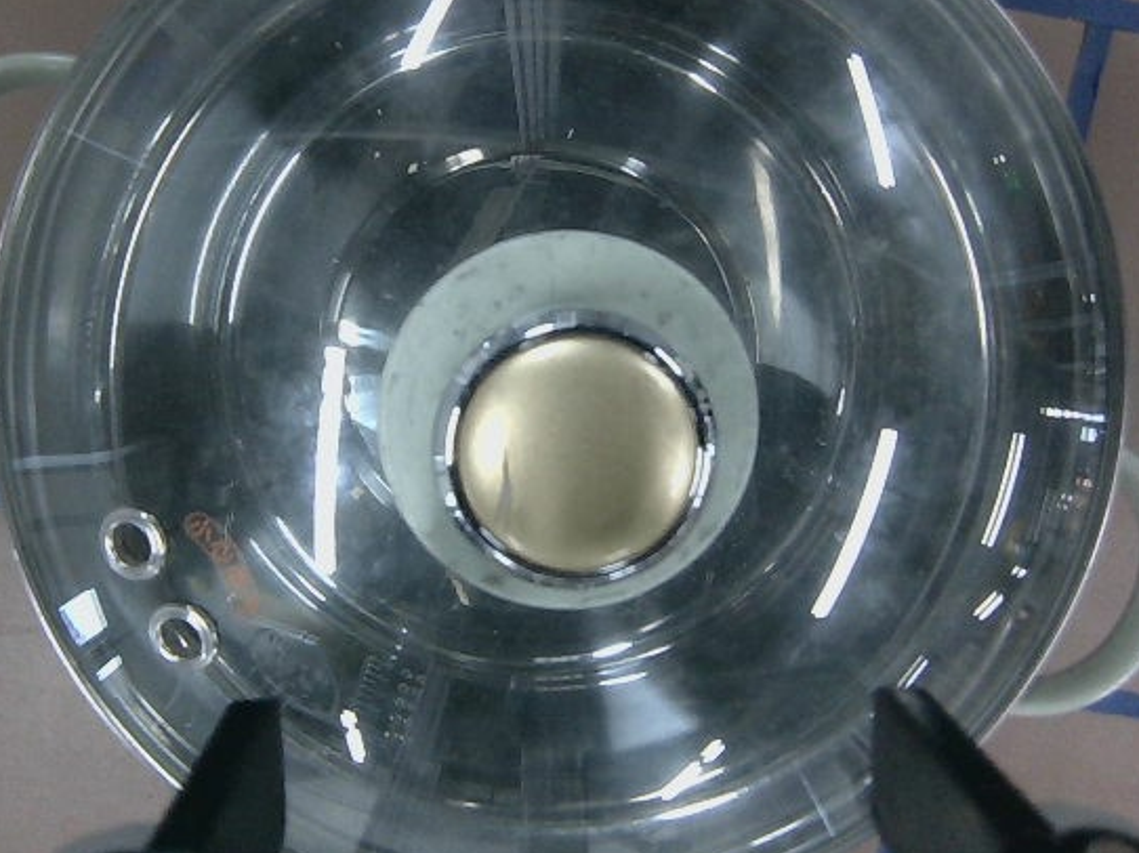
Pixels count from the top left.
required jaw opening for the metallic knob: 1.5 inches
